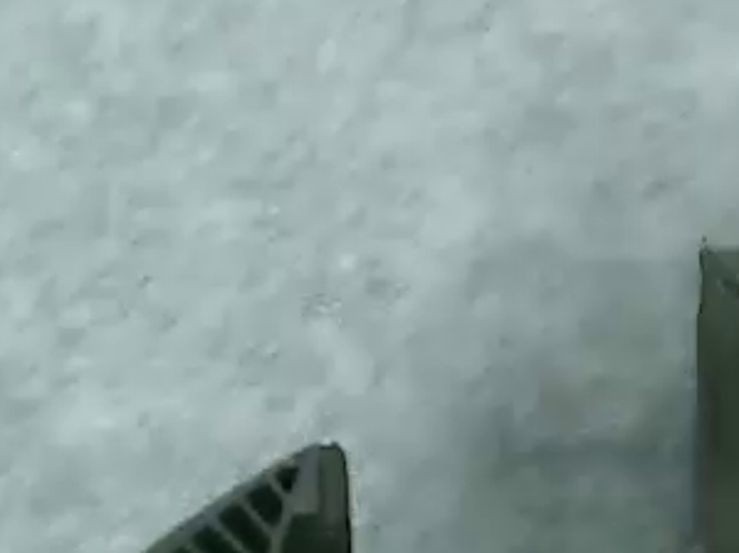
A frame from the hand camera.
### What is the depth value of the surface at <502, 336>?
Roughly 10.5 inches.

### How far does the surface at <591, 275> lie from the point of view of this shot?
Roughly 10.8 inches.

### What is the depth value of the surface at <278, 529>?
Roughly 4.5 inches.

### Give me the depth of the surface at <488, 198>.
Roughly 11.1 inches.

